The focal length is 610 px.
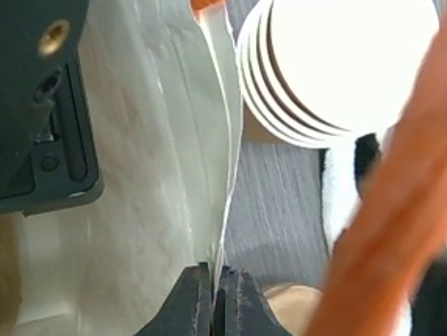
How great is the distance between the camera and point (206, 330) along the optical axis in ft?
0.345

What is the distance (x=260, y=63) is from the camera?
0.964ft

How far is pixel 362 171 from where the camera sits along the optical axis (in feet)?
1.386

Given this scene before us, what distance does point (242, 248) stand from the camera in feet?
1.353

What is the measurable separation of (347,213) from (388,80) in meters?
0.151

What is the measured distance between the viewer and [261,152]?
421 mm

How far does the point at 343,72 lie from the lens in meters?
0.282

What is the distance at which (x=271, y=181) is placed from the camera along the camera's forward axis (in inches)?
16.59

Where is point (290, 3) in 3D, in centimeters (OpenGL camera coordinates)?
(3.0, 7.3, -27.8)

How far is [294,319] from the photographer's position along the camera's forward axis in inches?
14.06

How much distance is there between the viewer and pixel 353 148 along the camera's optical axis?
0.425 m

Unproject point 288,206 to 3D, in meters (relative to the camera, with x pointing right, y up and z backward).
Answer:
(0.045, -0.028, -0.424)

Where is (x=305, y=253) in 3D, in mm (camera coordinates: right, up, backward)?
(58, -61, -426)
